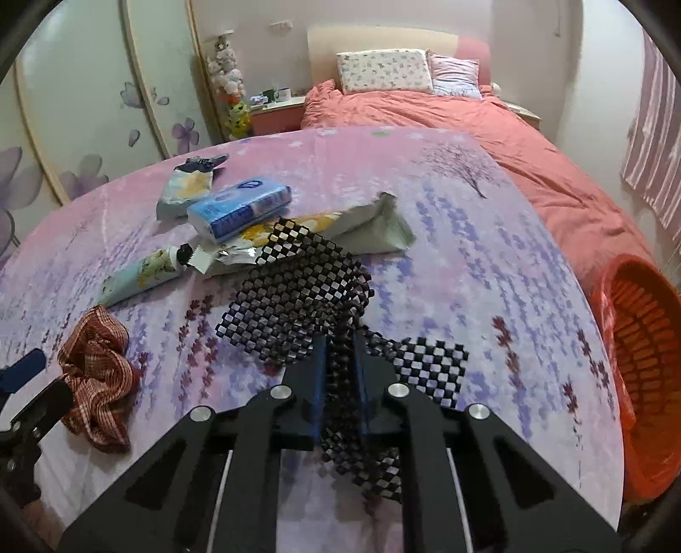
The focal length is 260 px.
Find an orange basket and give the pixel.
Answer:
(639, 349)

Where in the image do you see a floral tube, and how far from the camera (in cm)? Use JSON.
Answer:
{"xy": [141, 276], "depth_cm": 15.1}

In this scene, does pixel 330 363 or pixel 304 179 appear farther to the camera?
pixel 304 179

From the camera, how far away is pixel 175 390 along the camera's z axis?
0.377ft

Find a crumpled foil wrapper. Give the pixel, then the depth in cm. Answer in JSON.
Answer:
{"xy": [238, 255], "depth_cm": 15.0}

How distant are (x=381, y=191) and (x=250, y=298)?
0.144m

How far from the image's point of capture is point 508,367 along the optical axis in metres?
0.112

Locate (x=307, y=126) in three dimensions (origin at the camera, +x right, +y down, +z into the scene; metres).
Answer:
(-0.166, -0.750, 1.153)

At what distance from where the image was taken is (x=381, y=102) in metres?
1.310

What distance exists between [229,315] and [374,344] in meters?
0.078

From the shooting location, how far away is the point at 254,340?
0.129 m

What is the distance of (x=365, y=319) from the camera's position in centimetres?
13.8

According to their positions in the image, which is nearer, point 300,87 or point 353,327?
point 353,327

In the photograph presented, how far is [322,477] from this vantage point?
0.089 meters

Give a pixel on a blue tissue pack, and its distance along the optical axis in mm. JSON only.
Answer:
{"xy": [238, 208], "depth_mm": 165}

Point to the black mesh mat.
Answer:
[298, 289]

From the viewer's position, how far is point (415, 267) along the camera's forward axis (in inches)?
6.26

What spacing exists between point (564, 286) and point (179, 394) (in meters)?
0.256

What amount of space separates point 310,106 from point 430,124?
0.736m

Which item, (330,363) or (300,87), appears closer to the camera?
(330,363)

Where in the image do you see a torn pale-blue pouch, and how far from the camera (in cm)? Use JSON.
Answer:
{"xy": [183, 186], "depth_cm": 21.1}

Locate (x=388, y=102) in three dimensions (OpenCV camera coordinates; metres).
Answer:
(0.287, -1.039, 1.307)

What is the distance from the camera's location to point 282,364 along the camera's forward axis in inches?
4.88
